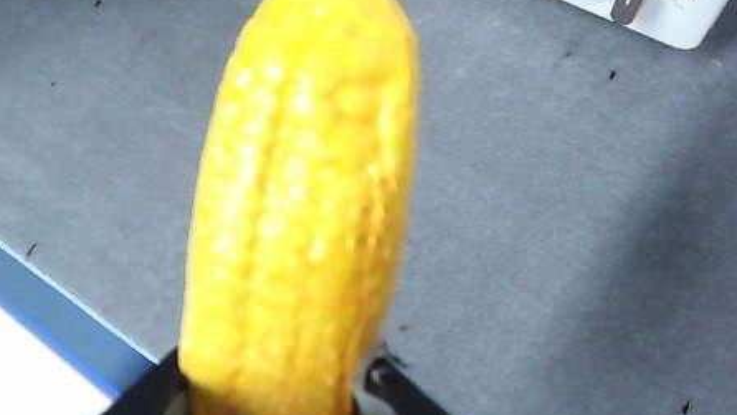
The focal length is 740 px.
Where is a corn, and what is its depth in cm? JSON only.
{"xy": [298, 230], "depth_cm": 10.8}
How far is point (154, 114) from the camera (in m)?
0.44
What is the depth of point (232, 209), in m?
0.11
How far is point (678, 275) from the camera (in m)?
0.35
